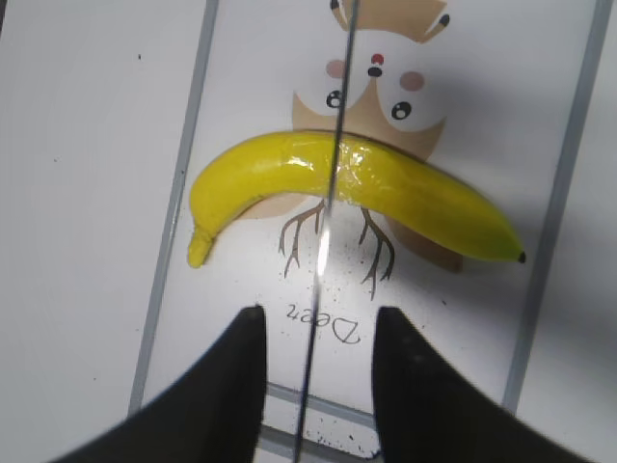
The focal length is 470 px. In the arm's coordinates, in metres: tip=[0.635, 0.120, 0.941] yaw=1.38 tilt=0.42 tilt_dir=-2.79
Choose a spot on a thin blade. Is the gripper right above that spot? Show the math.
Thin blade: pixel (324, 236)
Where the gripper would land: (373, 268)
Offset right in the picture ≈ -0.029 m
Offset up in the picture ≈ 0.018 m
Picture right, in the arm's axes = (cos(yaw), sin(yaw)) = (cos(1.38), sin(1.38)) = (0.190, 0.982)
Picture up, in the arm's axes = (-sin(yaw), cos(yaw)) = (-0.982, 0.190)
Move = offset right × picture right + offset up × picture up = -0.029 × (0.190, 0.982) + 0.018 × (-0.982, 0.190) = (-0.023, -0.025) m
Goal = tip + move = (0.635, 0.120) + (-0.023, -0.025) = (0.612, 0.095) m
Distance to move = √((-0.023)² + (-0.025)²) = 0.034 m
Lined up (within 0.02 m)? 0.034 ≥ 0.02, so no
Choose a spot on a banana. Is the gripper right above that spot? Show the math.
Banana: pixel (380, 178)
Where the gripper would land: (373, 268)
Offset right in the picture ≈ 0.005 m
Offset up in the picture ≈ 0.050 m
Picture right, in the arm's axes = (cos(yaw), sin(yaw)) = (cos(1.38), sin(1.38)) = (0.190, 0.982)
Picture up, in the arm's axes = (-sin(yaw), cos(yaw)) = (-0.982, 0.190)
Move = offset right × picture right + offset up × picture up = 0.005 × (0.190, 0.982) + 0.050 × (-0.982, 0.190) = (-0.048, 0.014) m
Goal = tip + move = (0.635, 0.120) + (-0.048, 0.014) = (0.587, 0.134) m
Distance to move = √((-0.048)² + 0.014²) = 0.050 m
Lined up (within 0.02 m)? 0.050 ≥ 0.02, so no
